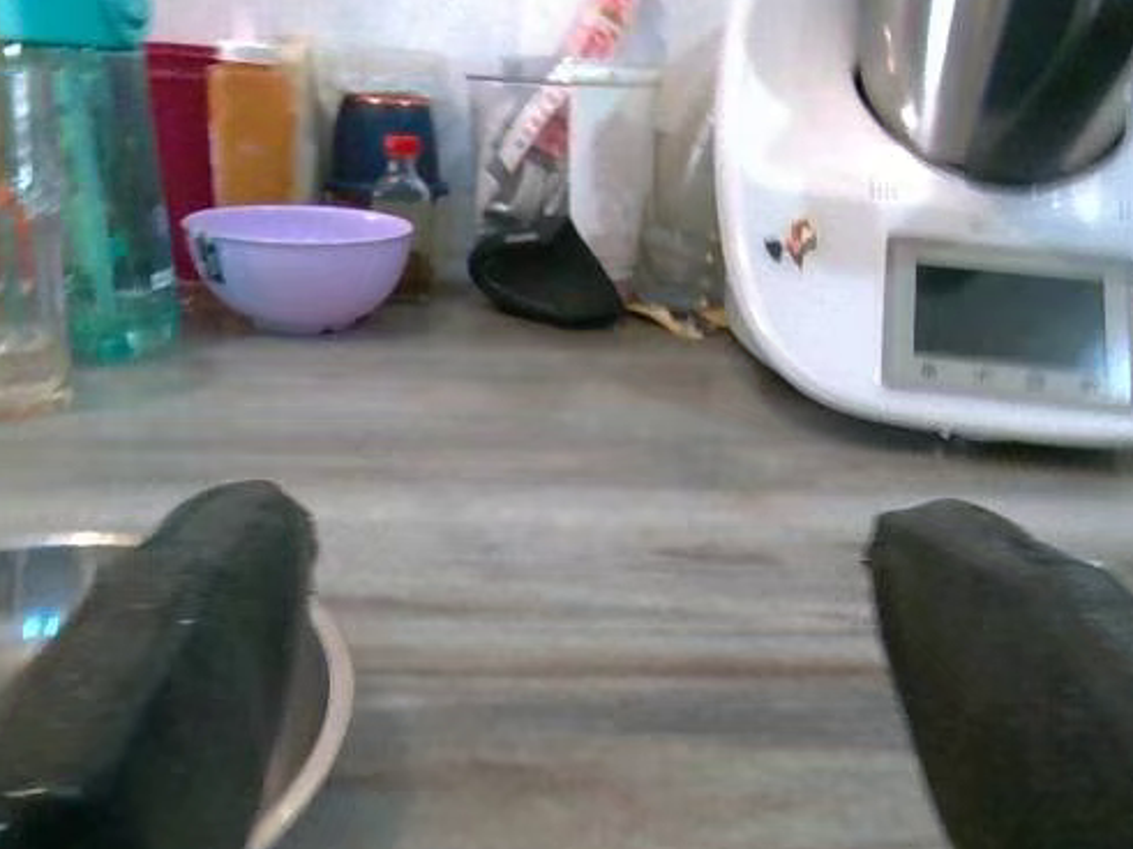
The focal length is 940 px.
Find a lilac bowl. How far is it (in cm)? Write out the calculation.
Location: (305, 271)
Edges: (199, 269), (400, 269)
Span in the image = 400 - 199 = 201 px
Physical span ~ 11.7 cm
Depth = focal length * physical span / span in the image = 940 * 11.7 / 201 = 54.7 cm
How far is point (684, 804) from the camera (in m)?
0.218
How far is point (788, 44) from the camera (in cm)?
50.4
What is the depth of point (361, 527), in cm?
34.1
